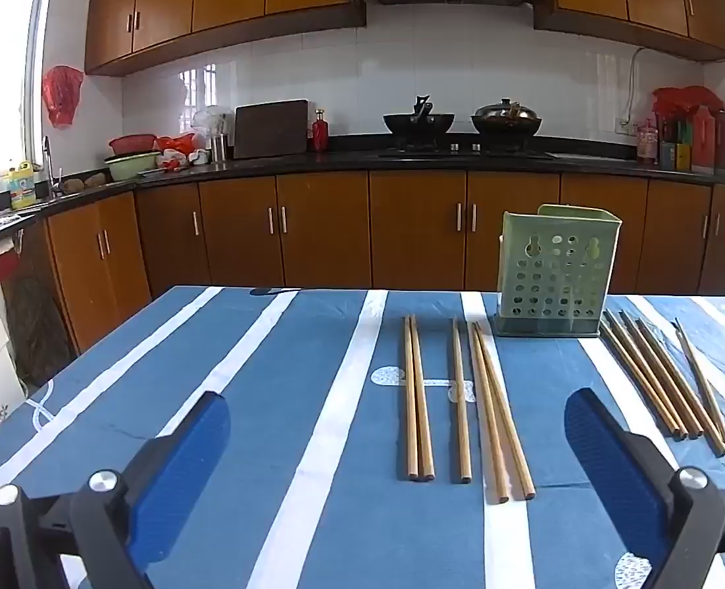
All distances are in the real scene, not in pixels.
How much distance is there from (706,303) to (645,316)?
6.30 inches

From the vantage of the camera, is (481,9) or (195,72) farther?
(195,72)

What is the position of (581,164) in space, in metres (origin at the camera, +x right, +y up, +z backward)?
(0.848, 0.511, -1.357)

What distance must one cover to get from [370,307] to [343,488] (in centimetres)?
30.1

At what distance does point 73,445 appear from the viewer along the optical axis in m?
0.273

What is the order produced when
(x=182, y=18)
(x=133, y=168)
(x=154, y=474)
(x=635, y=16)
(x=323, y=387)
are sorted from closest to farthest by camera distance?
1. (x=154, y=474)
2. (x=323, y=387)
3. (x=635, y=16)
4. (x=182, y=18)
5. (x=133, y=168)

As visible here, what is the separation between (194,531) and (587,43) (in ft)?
7.872

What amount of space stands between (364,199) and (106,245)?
1.159 m

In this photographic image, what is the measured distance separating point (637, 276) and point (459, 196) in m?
0.879

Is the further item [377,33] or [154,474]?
[377,33]

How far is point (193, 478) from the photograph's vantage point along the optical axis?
0.087 meters

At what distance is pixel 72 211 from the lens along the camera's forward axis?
1297 mm

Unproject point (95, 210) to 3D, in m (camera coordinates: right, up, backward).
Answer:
(-1.154, 0.346, -1.434)

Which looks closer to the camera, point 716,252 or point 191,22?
point 716,252

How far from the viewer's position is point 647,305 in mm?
486

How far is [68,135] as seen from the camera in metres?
1.712

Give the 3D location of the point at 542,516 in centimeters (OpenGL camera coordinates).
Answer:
(11.1, -14.3, -21.1)

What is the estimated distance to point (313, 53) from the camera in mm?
1863

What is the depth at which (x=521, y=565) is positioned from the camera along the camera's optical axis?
0.180 metres

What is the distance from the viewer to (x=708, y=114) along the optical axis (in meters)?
1.266

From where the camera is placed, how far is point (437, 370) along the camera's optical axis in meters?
0.386

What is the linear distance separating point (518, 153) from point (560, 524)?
5.466ft

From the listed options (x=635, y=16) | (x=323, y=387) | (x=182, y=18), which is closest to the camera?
(x=323, y=387)
